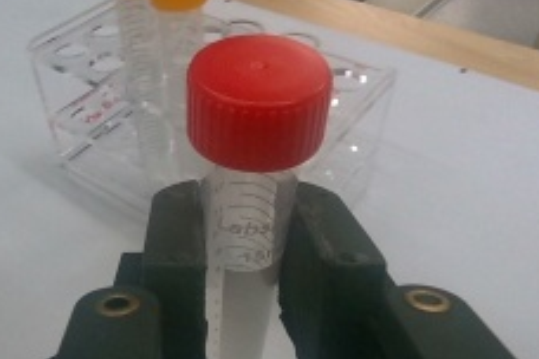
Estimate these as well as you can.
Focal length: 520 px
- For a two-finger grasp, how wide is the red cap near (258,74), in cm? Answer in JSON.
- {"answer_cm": 2.0}
